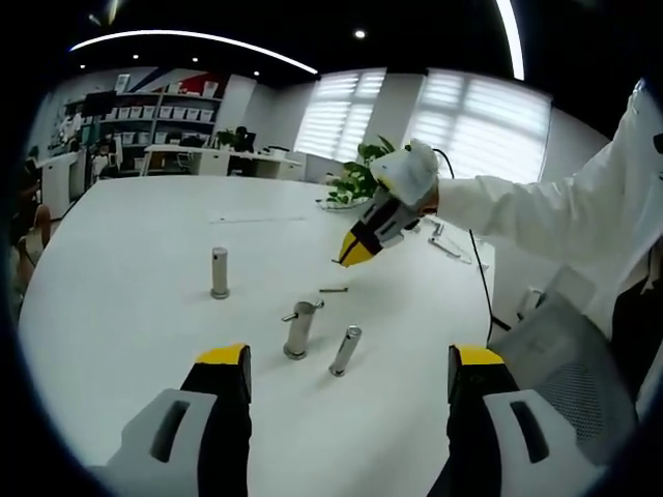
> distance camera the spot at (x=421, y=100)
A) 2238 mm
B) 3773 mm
A
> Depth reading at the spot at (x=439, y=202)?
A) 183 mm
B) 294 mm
B
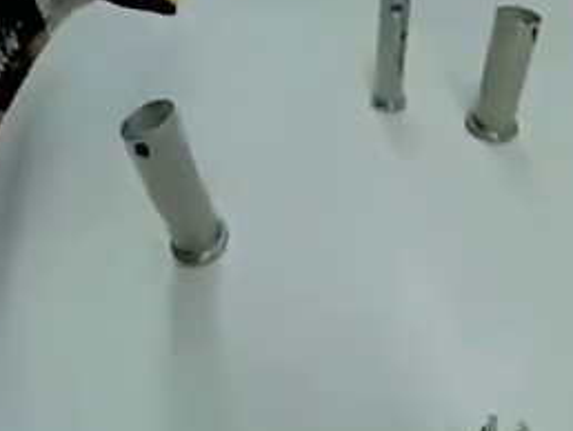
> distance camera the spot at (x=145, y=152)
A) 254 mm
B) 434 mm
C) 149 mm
C
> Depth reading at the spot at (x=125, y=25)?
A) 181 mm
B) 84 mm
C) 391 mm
C
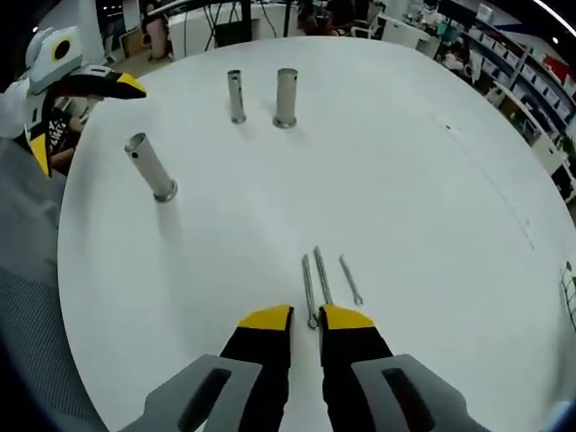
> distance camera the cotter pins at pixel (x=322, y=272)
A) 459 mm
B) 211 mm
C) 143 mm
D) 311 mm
C
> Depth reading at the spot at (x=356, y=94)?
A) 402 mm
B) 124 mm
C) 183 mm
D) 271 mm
D
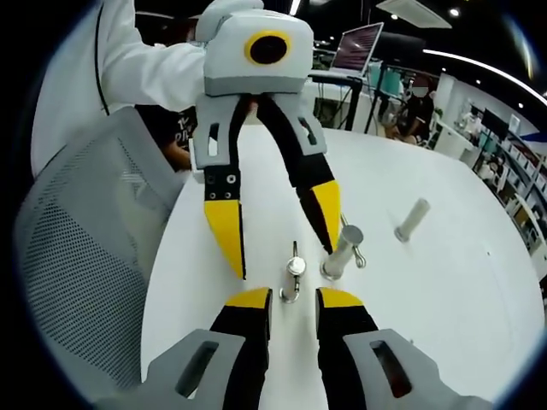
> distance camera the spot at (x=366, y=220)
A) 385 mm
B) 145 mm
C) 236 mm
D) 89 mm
C
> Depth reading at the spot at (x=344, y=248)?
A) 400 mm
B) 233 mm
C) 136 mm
C
